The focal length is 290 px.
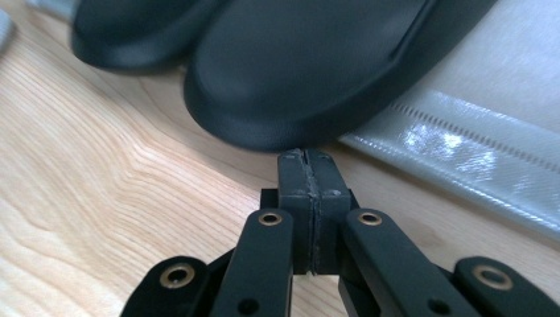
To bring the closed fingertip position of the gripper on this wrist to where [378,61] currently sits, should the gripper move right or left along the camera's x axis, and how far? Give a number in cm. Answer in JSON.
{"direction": "right", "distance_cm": 2.9}

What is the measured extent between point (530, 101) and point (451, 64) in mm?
38

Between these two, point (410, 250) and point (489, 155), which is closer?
point (410, 250)

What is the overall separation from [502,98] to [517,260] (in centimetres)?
7.2

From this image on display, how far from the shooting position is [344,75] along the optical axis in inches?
4.32

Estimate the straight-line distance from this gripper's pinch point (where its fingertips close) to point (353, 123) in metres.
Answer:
0.031

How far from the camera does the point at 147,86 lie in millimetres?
172

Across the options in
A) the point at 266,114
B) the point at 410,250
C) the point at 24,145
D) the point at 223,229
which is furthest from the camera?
the point at 24,145

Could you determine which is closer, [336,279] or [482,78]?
[336,279]

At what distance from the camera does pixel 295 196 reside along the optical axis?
0.259ft

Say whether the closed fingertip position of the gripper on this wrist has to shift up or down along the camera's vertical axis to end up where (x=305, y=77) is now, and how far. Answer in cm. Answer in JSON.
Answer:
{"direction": "up", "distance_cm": 4.0}

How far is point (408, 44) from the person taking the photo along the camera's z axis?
11.1 centimetres

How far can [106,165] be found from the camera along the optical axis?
0.154 metres

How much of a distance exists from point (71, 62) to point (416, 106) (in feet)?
0.707

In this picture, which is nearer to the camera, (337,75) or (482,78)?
(337,75)

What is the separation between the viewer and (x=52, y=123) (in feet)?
0.564

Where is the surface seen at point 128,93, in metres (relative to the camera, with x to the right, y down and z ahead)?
(-0.091, -0.040, 0.172)

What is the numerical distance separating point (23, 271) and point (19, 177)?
2.13 inches

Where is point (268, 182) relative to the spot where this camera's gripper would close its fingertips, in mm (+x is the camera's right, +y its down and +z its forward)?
(-14, 3, 24)

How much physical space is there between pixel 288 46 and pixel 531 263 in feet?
0.414

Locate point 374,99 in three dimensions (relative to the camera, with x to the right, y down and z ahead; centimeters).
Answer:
(3.8, -2.4, 11.4)

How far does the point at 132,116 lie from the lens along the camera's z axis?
0.165m

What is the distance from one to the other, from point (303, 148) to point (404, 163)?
55 millimetres

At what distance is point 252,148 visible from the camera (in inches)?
4.42

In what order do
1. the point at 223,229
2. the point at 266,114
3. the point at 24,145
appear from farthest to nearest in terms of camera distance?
the point at 24,145
the point at 223,229
the point at 266,114

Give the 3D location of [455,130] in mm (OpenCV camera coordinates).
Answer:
(80, -13, 130)

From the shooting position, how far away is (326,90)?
10.9 cm
